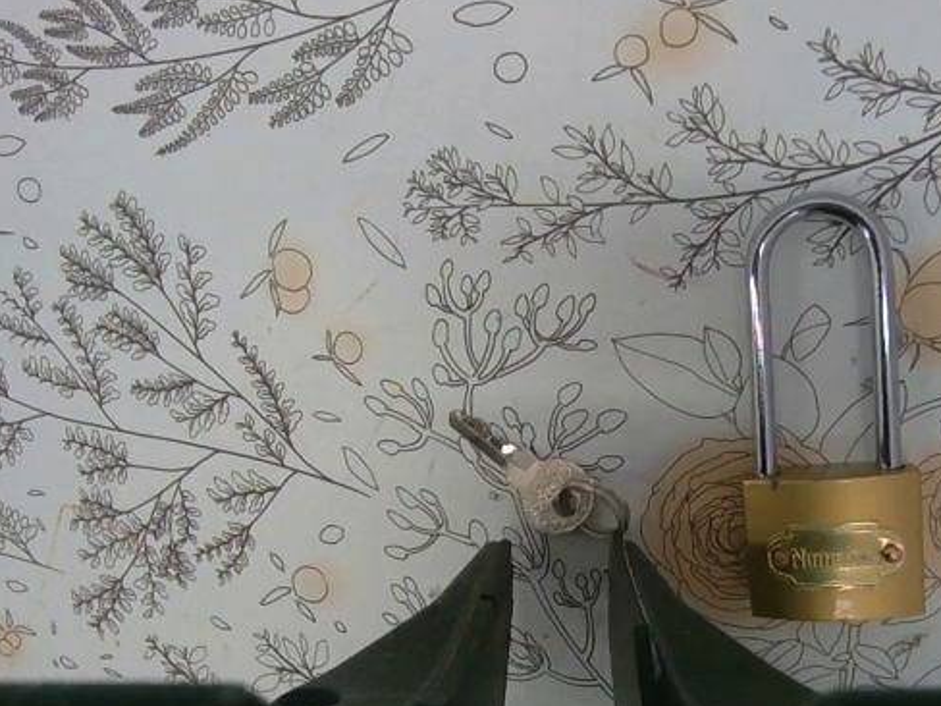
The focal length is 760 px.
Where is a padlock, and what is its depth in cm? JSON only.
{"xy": [833, 531], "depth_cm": 13.0}
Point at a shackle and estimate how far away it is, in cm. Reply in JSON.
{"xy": [886, 386], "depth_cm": 13.4}
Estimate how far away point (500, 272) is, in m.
0.149
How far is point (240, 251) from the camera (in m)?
0.161
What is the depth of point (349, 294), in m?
0.157
